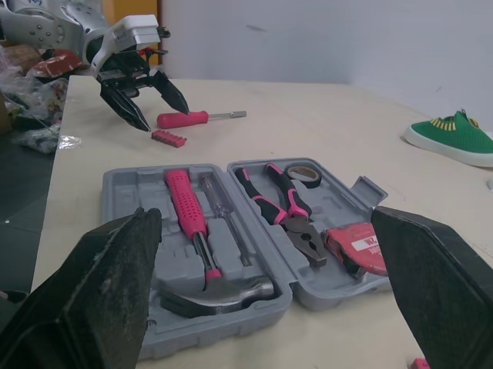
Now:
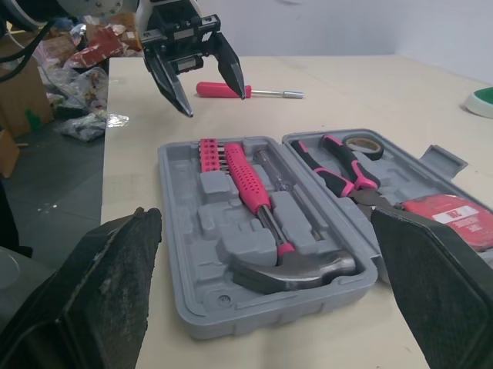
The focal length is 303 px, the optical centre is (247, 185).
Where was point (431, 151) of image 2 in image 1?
[360, 181]
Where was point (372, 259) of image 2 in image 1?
[290, 284]
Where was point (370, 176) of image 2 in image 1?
[303, 204]
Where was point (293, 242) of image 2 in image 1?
[221, 268]
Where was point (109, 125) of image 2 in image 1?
[60, 147]
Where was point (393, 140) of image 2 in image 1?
[334, 168]
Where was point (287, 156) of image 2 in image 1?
[228, 184]
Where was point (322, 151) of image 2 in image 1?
[265, 178]
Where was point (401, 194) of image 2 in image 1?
[329, 222]
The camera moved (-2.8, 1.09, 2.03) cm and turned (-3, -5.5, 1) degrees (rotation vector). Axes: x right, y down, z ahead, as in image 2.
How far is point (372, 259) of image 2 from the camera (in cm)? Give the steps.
In image 1: (290, 284)
Lens distortion: small
Corrected for the turn = (290, 284) rotated by (3, 5.5, -1) degrees = (321, 267)
Disparity in x = 321 - 372 = -51 px
Pixels from centre = 321 - 247 = 74 px
Depth = (focal length * move right - pixels from centre * move ahead) / disparity = (303 * (-2.8) - 74 * 2.03) / (-51) = (-848.4 - 150.22) / (-51) = -998.62 / (-51) = 19.6 cm
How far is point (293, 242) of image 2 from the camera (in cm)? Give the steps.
In image 1: (221, 268)
Lens distortion: small
Corrected for the turn = (221, 268) rotated by (3, 5.5, -1) degrees = (252, 251)
Disparity in x = 252 - 293 = -41 px
Pixels from centre = 252 - 247 = 5 px
Depth = (focal length * move right - pixels from centre * move ahead) / disparity = (303 * (-2.8) - 5 * 2.03) / (-41) = (-848.4 - 10.15) / (-41) = -858.55 / (-41) = 20.9 cm
